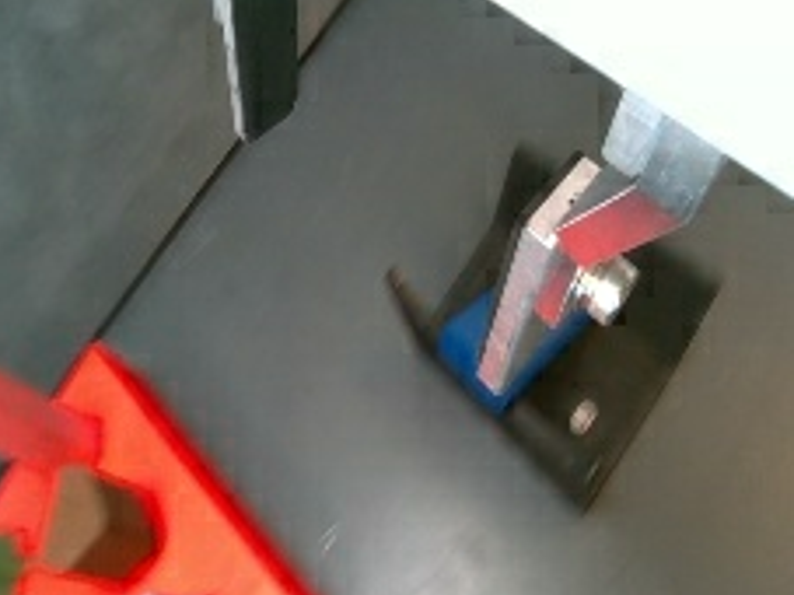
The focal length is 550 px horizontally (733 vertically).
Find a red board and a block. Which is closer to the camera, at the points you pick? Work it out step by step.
Red board: pixel (211, 551), depth ≈ 29.8 cm
Block: pixel (99, 526), depth ≈ 26.8 cm
Compare the depths: 26.8 < 29.8
Closer to the camera: block
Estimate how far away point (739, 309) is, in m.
0.289
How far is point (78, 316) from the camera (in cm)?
43.5
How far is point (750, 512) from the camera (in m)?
0.261
